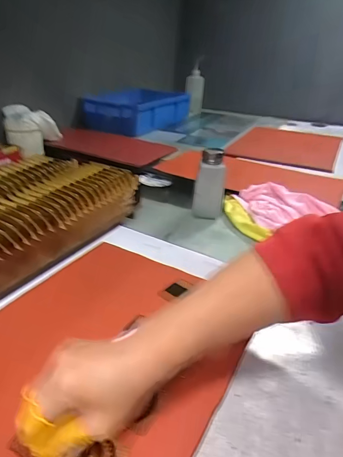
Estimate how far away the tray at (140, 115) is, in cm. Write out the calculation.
Edge pixels: (77, 110), (189, 110)
Actual size: about 40.2 cm
Apparent size = 189 - 77 = 112 px
Focal length: about 340 px
Distance = focal length * actual size / apparent size = 340 * 40.2 / 112 = 122.0 cm
